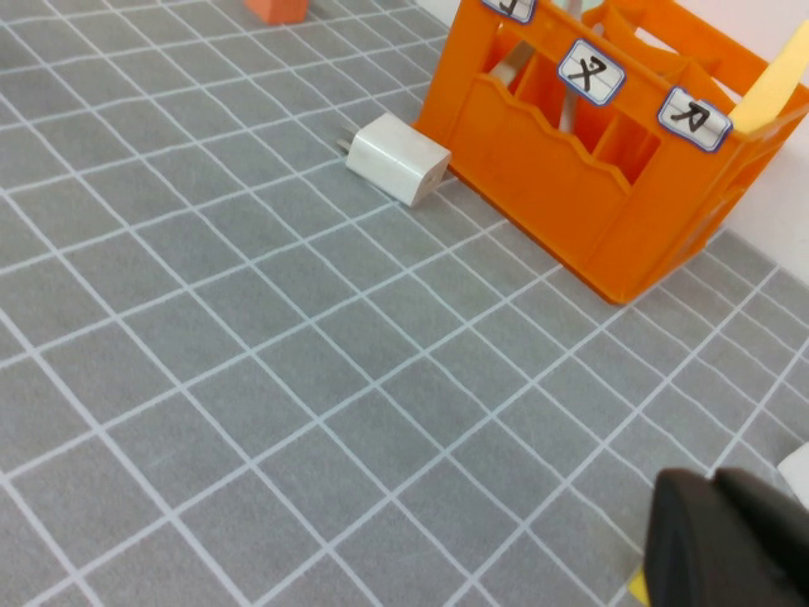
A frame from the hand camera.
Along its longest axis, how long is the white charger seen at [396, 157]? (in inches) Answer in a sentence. From one end to the other, the white charger seen at [396, 157] is roughly 2.4 inches.
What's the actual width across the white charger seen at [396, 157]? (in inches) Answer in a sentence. The breadth of the white charger seen at [396, 157] is about 1.7 inches.
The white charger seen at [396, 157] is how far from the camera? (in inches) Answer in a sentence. Looking through the camera, the white charger seen at [396, 157] is about 18.6 inches away.
